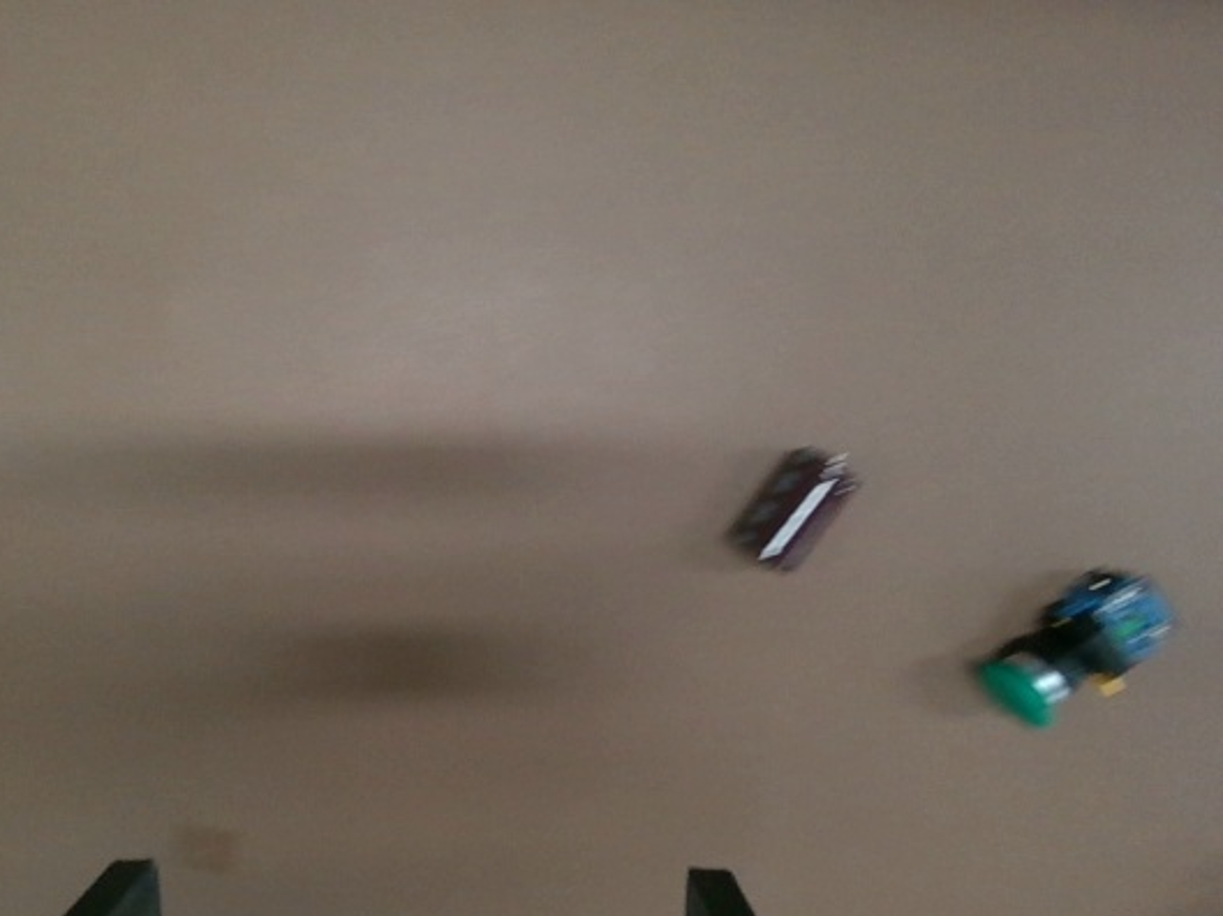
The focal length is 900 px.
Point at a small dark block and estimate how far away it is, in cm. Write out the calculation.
Pixel: (789, 505)
Edge pixels: (753, 560), (832, 454)
Apparent size = sqrt((832 - 753)^2 + (560 - 454)^2) = 132 px
Real size ≈ 5.8 cm
Distance from the camera = focal length * real size / apparent size = 900 * 5.8 / 132 = 39.5 cm
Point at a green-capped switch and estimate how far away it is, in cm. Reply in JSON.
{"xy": [1064, 653], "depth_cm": 41.2}
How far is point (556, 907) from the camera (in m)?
0.447
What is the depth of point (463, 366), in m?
0.396
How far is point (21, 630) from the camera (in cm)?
40.8
